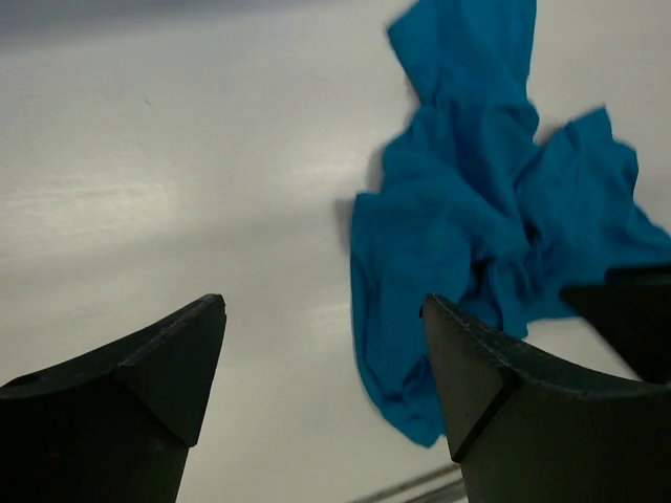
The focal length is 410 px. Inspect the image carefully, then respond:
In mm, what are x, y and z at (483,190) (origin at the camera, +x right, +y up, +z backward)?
(120, 56, -338)

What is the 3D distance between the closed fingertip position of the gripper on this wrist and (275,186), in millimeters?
171

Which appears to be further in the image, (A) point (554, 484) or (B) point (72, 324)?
(B) point (72, 324)

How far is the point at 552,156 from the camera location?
14.76 inches

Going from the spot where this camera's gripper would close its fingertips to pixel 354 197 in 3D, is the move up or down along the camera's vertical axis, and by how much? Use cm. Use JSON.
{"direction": "up", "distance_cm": 6.3}

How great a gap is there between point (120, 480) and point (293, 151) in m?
0.253

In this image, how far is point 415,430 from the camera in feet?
1.157

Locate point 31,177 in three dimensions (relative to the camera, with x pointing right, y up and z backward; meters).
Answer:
(-0.191, 0.050, -0.253)

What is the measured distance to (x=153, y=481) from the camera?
9.7cm

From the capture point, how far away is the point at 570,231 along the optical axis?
384 mm

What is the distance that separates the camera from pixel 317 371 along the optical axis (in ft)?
1.065

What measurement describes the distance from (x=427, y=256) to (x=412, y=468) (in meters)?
0.195

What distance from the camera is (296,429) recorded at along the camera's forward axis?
323mm

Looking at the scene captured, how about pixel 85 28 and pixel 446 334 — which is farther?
pixel 85 28

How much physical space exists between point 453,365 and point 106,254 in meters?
0.243

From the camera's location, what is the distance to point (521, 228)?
0.348 meters

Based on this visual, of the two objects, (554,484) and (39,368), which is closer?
(554,484)

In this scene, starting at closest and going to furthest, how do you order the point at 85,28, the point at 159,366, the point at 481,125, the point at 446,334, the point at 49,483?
the point at 49,483 < the point at 159,366 < the point at 446,334 < the point at 85,28 < the point at 481,125

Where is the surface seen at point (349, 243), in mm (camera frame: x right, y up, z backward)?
(9, 11, -323)

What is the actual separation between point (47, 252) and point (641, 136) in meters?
0.534

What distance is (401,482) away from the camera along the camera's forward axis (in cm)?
35.9

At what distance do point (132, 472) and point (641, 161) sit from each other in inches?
20.01

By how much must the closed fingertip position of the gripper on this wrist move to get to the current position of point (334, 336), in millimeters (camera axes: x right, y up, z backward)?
(3, -47, -177)

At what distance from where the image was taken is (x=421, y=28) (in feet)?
1.075

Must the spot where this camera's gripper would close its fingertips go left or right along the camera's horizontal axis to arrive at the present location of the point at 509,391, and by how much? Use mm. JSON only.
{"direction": "right", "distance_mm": 40}

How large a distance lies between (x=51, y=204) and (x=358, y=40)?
243mm

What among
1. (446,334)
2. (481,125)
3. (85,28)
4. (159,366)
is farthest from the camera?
(481,125)
